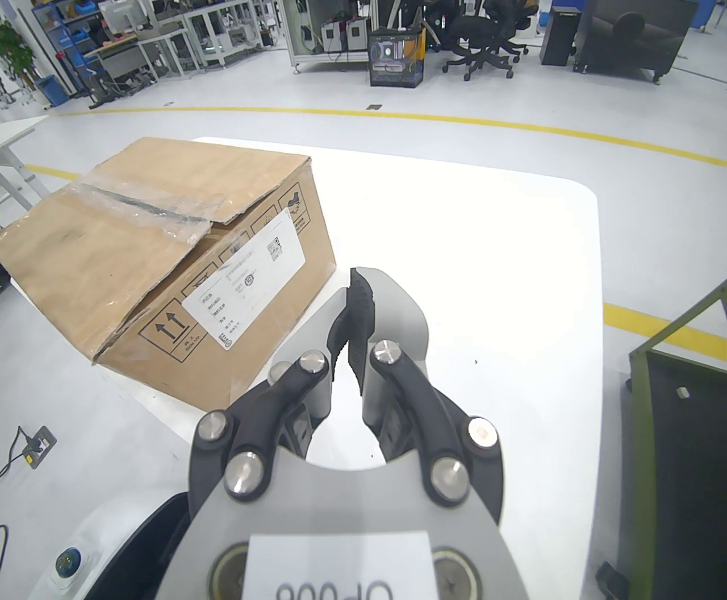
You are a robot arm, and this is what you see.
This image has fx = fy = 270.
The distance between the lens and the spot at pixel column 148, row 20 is 152 inches.
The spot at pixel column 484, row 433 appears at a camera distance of 3 inches.
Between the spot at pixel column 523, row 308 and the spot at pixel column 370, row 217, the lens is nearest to the spot at pixel column 523, row 308.
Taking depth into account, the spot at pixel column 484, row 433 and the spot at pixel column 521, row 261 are 14 inches apart.
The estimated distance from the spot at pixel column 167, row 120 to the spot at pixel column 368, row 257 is 144 inches.
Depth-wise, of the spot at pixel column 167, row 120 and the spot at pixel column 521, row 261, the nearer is the spot at pixel column 521, row 261.
